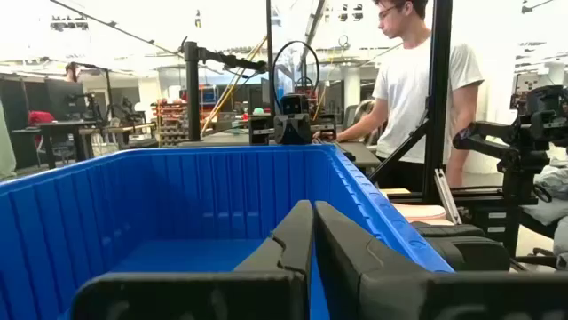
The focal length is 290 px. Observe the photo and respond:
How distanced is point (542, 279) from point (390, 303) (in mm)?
20

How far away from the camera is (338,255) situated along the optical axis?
72 millimetres

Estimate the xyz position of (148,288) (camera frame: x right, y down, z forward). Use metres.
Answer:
(-0.017, 0.015, 0.035)

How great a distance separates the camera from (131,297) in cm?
3.5

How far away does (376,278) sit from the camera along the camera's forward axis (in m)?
0.05

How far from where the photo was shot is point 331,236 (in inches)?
3.07

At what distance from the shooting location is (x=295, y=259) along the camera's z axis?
0.206 feet

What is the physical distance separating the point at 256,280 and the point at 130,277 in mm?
15

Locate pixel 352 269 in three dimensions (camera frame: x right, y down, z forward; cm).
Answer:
(1.4, 2.3, 6.2)

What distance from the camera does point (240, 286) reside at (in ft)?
0.12

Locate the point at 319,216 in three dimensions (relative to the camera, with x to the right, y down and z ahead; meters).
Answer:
(0.010, 0.017, 0.091)

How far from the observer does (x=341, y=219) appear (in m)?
0.09

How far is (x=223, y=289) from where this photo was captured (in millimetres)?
35

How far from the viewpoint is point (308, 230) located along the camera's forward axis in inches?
3.11

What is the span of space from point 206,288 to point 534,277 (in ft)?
0.13
